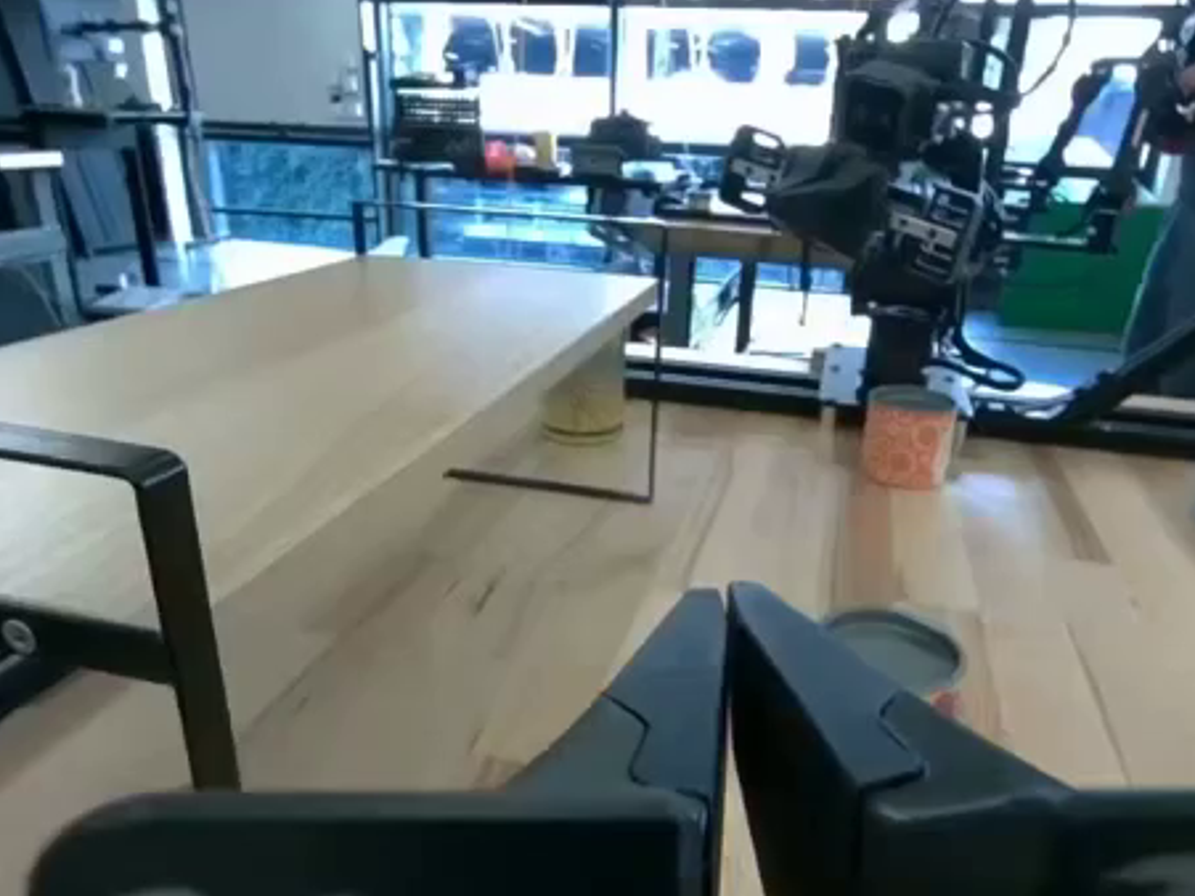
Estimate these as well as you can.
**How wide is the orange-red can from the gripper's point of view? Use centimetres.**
Just about 6.1 centimeters.

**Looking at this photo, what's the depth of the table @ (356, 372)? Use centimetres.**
It's roughly 31.2 centimeters from the lens.

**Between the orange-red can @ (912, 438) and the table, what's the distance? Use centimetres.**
Around 40.9 centimeters.

